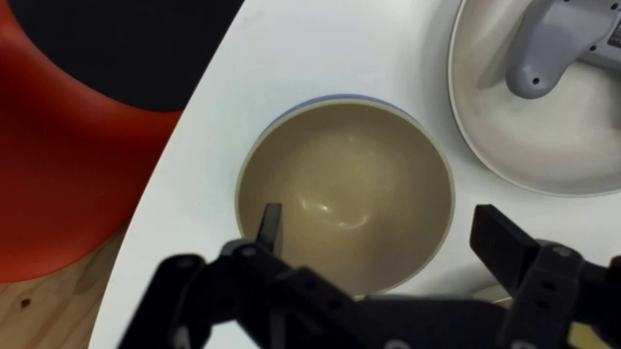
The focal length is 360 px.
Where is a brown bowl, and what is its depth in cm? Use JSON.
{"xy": [349, 165], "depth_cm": 30.2}
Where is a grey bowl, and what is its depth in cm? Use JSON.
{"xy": [340, 101], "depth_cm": 22.2}
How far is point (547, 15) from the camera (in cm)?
24.1
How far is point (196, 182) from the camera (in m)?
0.344
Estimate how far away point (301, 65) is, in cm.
29.9
